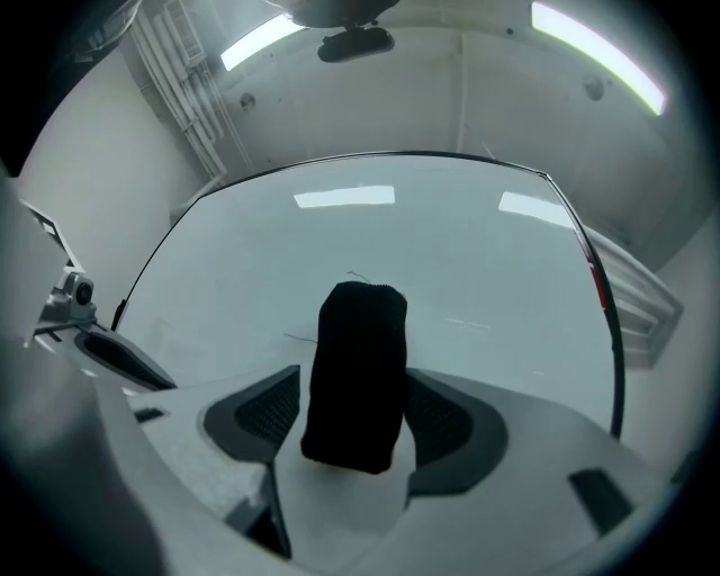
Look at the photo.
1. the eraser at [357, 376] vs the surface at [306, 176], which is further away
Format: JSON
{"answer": "surface at [306, 176]"}
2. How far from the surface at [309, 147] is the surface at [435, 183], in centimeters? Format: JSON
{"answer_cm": 224.9}
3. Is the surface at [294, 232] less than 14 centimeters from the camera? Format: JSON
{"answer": false}
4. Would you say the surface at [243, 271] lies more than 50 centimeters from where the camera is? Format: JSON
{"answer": false}
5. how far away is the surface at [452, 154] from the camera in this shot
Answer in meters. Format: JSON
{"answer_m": 0.294}
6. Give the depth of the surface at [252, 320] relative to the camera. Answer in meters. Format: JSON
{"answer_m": 0.173}
